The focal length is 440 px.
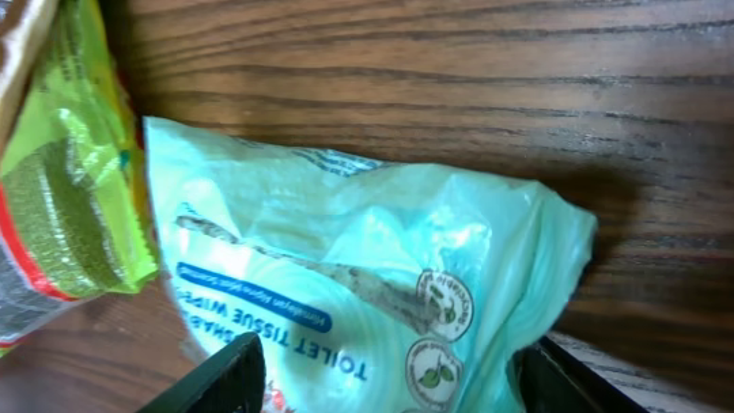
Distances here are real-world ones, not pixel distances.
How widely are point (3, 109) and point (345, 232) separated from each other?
162 mm

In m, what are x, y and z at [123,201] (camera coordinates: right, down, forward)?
(-0.093, -0.002, 0.173)

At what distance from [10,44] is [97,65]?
0.03m

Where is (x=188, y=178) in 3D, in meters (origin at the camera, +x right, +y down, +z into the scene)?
(-0.047, -0.007, 0.119)

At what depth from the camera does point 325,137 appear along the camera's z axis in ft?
0.45

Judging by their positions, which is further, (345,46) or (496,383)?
(345,46)

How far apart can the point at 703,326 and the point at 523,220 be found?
46mm

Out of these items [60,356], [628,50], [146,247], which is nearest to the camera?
[628,50]

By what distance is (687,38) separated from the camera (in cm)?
7.9

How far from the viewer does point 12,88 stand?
17.5 cm

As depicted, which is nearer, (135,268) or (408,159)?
(408,159)

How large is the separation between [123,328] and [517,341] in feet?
0.77

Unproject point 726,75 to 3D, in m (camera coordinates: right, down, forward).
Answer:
(0.066, -0.024, 0.076)

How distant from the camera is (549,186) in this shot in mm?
99

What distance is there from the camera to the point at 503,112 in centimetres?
10.2

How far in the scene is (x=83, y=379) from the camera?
30.0 cm

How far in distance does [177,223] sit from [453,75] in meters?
0.08

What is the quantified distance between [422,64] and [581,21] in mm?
39

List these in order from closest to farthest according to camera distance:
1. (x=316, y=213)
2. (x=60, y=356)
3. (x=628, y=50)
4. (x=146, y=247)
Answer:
(x=628, y=50), (x=316, y=213), (x=146, y=247), (x=60, y=356)

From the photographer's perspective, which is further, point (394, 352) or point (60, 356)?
point (60, 356)

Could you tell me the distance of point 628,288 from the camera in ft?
0.31

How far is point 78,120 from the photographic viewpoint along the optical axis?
0.575 feet

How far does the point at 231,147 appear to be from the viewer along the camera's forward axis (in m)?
0.12
